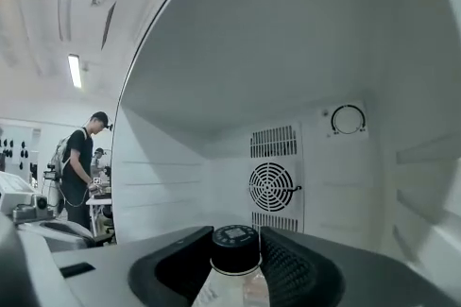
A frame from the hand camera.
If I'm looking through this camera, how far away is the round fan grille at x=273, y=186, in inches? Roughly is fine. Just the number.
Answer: 9
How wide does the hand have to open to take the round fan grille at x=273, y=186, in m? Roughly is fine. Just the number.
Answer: 0.08
